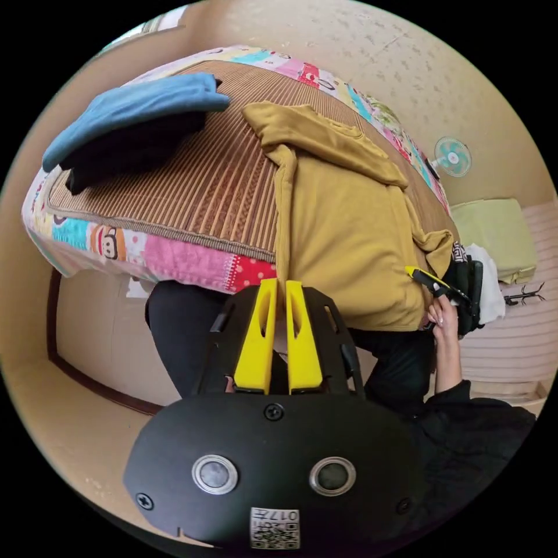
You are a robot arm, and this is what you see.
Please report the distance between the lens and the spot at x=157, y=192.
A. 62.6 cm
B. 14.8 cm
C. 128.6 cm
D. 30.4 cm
B
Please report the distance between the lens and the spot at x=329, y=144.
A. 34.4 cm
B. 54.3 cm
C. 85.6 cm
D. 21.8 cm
D
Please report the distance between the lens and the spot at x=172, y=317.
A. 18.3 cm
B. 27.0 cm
A
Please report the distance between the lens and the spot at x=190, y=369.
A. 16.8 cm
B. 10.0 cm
A
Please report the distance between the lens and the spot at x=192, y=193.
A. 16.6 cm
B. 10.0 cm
A
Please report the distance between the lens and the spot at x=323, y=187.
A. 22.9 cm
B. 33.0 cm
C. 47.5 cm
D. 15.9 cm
A
